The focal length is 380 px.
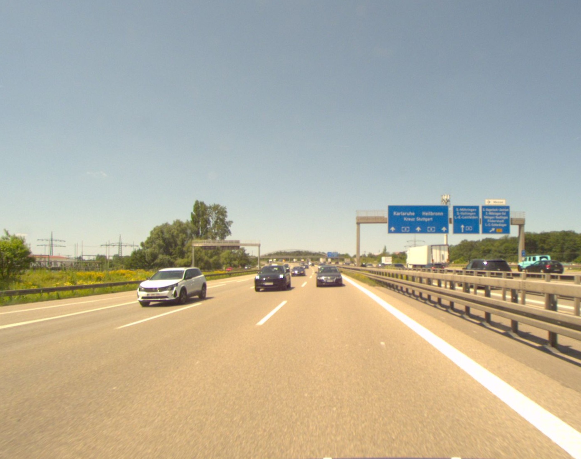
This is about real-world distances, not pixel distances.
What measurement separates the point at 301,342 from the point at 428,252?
5261cm

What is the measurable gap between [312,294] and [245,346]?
42.7 ft

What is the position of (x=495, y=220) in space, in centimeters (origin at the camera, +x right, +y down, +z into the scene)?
(3020, -131, 5322)

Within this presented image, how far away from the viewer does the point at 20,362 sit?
7.66 meters

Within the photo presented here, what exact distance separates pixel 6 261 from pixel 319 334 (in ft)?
100

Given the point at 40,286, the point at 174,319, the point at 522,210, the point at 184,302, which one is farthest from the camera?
the point at 522,210

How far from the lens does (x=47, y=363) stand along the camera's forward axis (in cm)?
736

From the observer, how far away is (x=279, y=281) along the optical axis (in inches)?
904

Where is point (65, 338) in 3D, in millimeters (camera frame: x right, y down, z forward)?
(-5670, 2837, 10180)

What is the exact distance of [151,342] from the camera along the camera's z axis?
881 cm

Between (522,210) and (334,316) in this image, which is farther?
(522,210)

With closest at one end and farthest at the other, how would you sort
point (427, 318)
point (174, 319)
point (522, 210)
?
1. point (427, 318)
2. point (174, 319)
3. point (522, 210)

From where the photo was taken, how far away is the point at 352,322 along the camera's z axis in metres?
10.3

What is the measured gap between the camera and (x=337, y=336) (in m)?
8.42

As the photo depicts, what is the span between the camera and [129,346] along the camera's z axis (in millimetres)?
8617

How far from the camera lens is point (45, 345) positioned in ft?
30.5

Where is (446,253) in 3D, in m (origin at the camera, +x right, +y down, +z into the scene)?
(22.37, 3.45, 51.86)

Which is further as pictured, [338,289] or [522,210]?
[522,210]

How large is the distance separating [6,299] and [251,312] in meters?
16.2

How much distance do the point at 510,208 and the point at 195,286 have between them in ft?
175

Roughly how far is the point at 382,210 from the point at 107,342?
165 ft

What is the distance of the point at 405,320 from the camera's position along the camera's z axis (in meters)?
10.3
